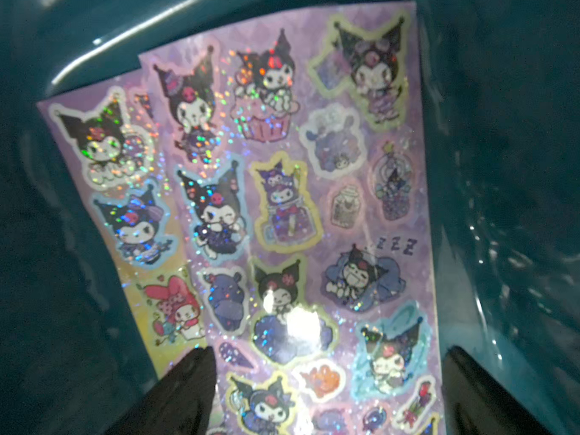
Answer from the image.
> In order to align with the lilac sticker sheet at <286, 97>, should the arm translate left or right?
left
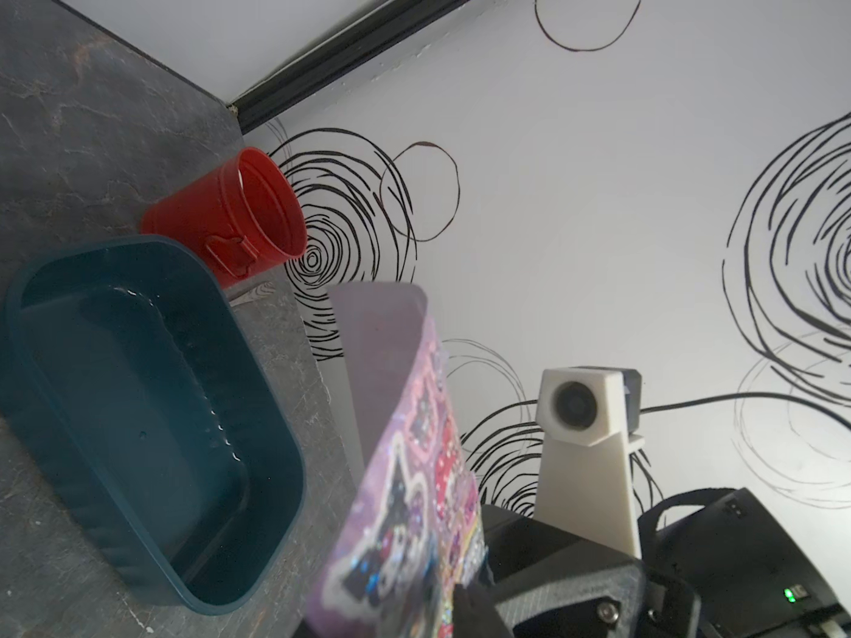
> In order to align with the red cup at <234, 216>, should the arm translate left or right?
left
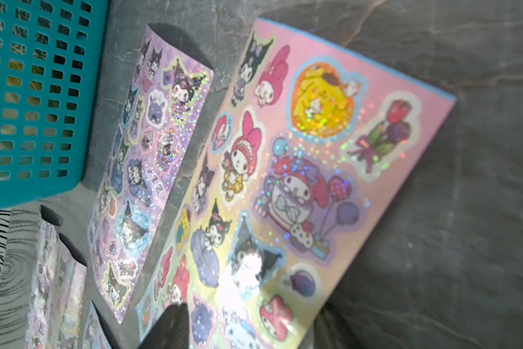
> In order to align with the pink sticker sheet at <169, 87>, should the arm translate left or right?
left
